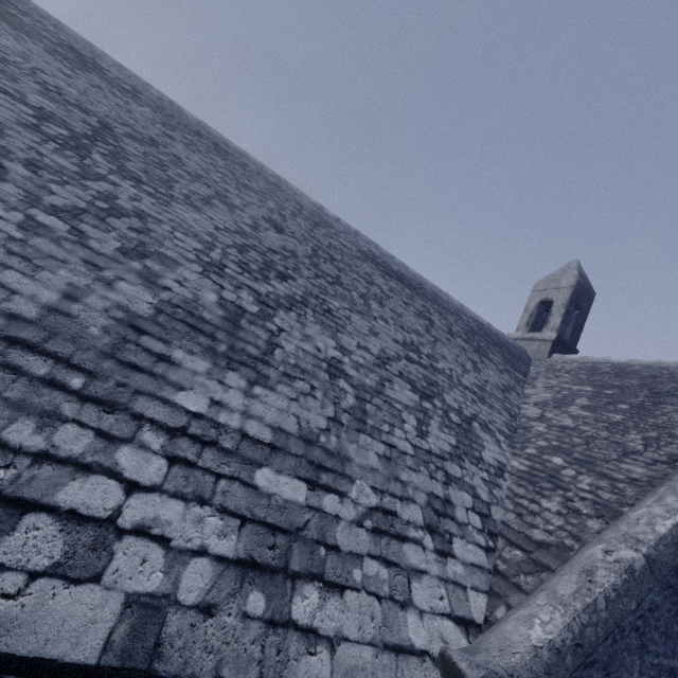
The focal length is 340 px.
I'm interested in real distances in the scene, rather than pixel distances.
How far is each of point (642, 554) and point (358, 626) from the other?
3104mm

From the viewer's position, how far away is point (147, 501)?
2473 mm

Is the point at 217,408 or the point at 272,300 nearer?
the point at 217,408

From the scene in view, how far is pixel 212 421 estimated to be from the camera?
3.18m

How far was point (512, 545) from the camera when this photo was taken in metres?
4.34

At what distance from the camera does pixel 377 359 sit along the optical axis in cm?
562

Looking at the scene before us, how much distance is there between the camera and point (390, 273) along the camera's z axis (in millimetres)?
9062

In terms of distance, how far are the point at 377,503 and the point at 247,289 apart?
3.21m

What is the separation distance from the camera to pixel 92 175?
448 centimetres

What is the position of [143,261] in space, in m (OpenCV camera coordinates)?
(-2.29, -0.91, 3.97)

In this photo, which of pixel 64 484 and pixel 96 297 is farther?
pixel 96 297

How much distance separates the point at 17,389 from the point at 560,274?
1485cm

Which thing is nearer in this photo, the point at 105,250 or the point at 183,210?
the point at 105,250

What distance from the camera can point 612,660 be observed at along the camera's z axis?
3205 mm

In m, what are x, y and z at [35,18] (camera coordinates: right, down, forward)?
(-6.05, -6.39, 6.76)

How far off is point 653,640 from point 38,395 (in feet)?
20.3

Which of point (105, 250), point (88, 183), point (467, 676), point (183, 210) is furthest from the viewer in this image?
point (183, 210)

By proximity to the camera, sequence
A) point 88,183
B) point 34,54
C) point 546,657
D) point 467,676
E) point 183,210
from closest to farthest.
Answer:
point 467,676 → point 546,657 → point 88,183 → point 183,210 → point 34,54

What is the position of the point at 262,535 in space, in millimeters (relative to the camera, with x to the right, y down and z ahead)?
(-631, 1615, 2785)

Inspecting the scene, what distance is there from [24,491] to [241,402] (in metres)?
1.71

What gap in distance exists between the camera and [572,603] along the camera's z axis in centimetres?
321

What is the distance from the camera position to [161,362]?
3262 millimetres

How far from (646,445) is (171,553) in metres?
6.99
